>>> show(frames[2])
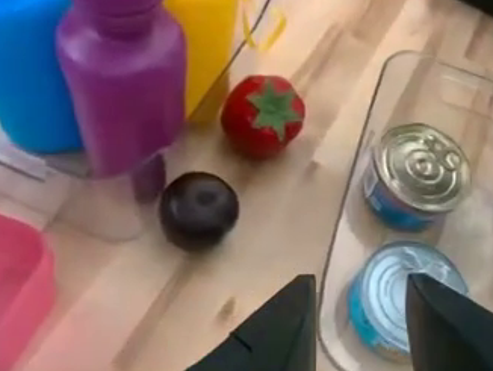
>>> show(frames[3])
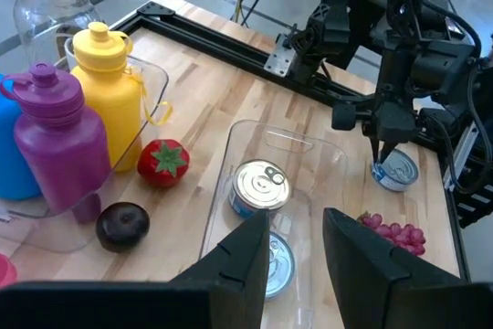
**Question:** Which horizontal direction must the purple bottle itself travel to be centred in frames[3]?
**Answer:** right

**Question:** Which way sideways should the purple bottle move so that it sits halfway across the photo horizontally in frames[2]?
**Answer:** right

